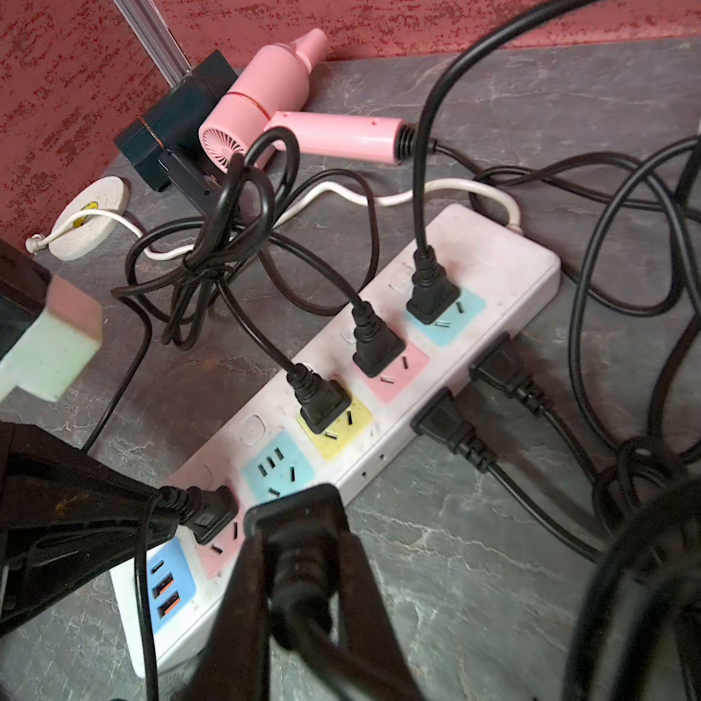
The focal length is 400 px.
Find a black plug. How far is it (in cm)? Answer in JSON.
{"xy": [323, 399], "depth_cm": 22.1}
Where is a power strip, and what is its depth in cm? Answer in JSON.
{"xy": [263, 454], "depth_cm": 23.2}
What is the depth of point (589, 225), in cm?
24.8
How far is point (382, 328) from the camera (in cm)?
22.2
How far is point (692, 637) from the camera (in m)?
0.152
